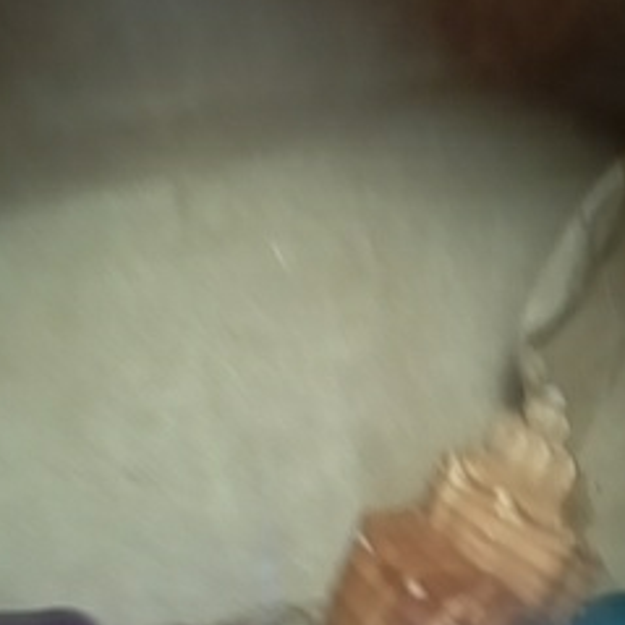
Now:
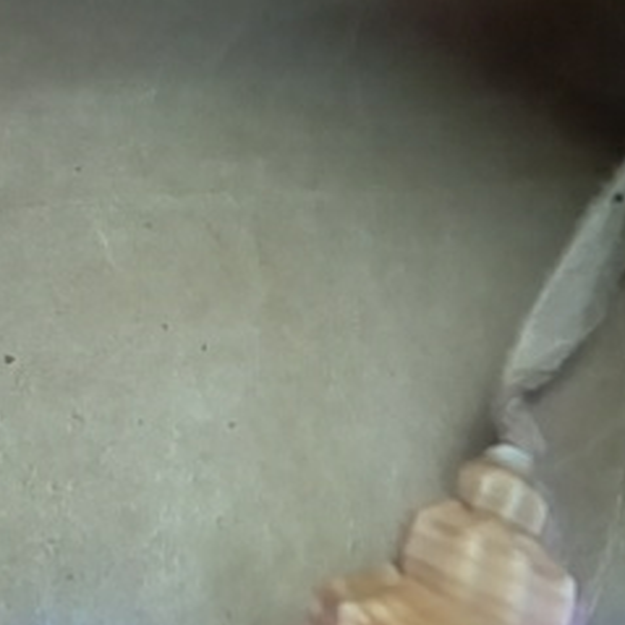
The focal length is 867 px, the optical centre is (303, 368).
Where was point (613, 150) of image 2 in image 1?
[607, 159]
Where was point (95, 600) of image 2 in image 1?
[295, 467]
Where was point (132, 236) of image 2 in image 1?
[295, 253]
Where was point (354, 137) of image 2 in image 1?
[430, 167]
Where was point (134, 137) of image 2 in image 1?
[290, 188]
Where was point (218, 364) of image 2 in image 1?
[353, 327]
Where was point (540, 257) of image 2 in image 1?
[560, 234]
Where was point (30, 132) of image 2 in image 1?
[228, 195]
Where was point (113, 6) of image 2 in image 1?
[269, 105]
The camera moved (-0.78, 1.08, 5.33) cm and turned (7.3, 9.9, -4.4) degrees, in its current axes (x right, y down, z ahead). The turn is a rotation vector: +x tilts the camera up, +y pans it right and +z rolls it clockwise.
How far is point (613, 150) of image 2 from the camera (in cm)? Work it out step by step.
In image 1: (607, 159)
Lens distortion: small
Corrected for the turn = (607, 159) rotated by (-7.3, -9.9, 4.4) degrees = (452, 296)
Disparity in x = 452 − 613 = -161 px
Pixels from centre = 452 − 303 = 149 px
Depth = (focal length × move right − pixels from centre × move ahead) ÷ disparity = (867 × (-0.78) − 149 × 5.33) ÷ (-161) = (-676.26 − 794.17) ÷ (-161) = -1470.43 ÷ (-161) = 9.1 cm
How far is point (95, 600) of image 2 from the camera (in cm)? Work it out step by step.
In image 1: (295, 467)
Lens distortion: small
Corrected for the turn = (295, 467) rotated by (-7.3, -9.9, 4.4) degrees = (129, 577)
Disparity in x = 129 − 95 = 34 px
Pixels from centre = 129 − 303 = -174 px
Depth = (focal length × move right − pixels from centre × move ahead) ÷ disparity = (867 × (-0.78) − (-174) × 5.33) ÷ 34 = (-676.26 − (-927.42)) ÷ 34 = 251.16 ÷ 34 = 7.4 cm
